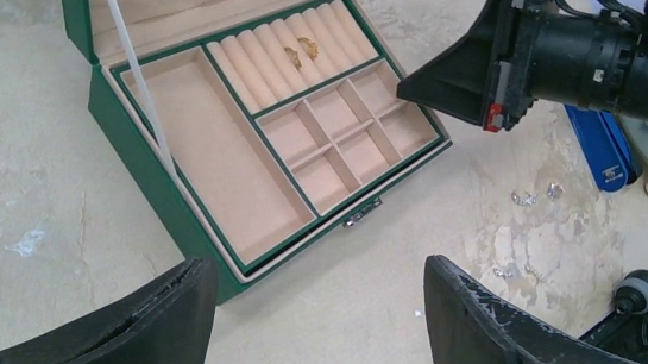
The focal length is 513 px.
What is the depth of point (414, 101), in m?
0.402
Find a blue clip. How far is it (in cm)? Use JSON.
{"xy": [600, 146], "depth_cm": 61.4}
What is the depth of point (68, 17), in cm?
30.6
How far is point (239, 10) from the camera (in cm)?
38.6
